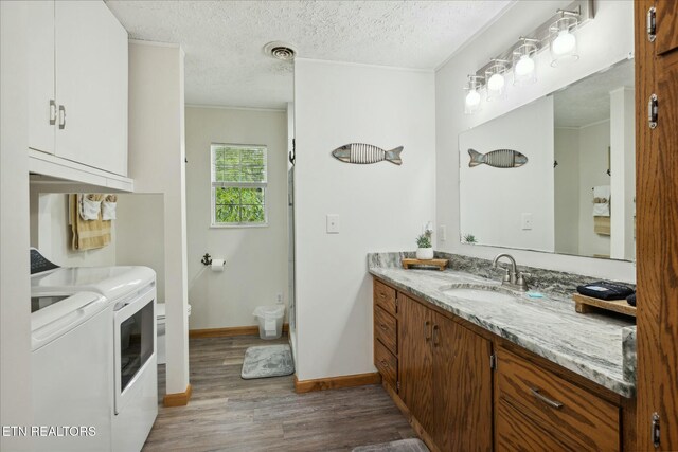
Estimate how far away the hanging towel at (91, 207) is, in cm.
253.1
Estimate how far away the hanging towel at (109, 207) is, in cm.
286.9
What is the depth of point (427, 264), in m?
2.38
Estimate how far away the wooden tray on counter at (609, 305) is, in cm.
116.0
